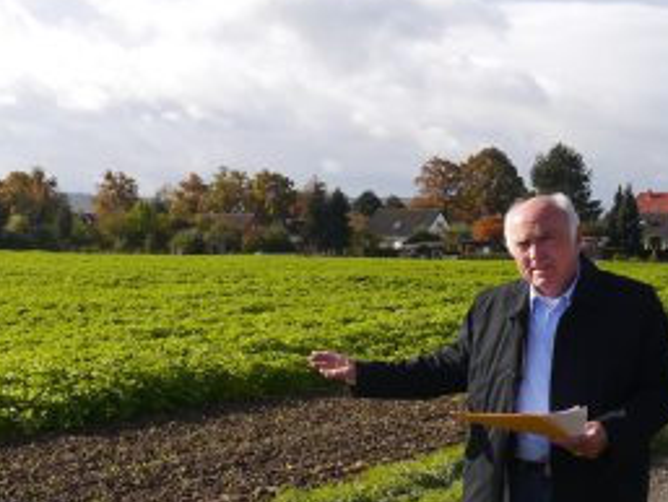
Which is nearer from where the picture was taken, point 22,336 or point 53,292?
point 22,336

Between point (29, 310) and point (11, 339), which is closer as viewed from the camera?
point (11, 339)

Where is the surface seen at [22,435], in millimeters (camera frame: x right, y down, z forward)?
(-3659, 2171, 14993)

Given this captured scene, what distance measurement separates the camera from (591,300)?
4791mm

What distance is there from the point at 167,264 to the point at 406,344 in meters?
42.2

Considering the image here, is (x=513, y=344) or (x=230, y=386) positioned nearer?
(x=513, y=344)

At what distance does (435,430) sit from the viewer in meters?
14.9

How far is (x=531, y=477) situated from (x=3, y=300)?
3298cm

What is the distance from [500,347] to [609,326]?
0.43 meters

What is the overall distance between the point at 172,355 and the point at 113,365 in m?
2.10

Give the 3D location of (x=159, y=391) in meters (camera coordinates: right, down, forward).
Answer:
(-2.36, 1.90, 17.44)

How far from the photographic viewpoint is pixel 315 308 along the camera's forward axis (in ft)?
122

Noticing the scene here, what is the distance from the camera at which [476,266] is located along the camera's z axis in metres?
75.6

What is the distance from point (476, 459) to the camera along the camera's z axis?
5.05 m

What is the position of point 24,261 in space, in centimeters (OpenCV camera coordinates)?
(-1599, 58, 6562)

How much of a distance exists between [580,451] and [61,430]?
1170 centimetres

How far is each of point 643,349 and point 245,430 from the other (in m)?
11.0

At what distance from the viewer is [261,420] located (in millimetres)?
16385

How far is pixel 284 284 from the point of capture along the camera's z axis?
48.7 meters

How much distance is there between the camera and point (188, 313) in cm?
3331

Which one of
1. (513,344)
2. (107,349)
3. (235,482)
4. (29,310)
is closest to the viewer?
(513,344)

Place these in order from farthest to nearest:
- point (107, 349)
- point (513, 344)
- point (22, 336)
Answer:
point (22, 336) → point (107, 349) → point (513, 344)

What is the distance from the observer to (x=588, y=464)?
187 inches
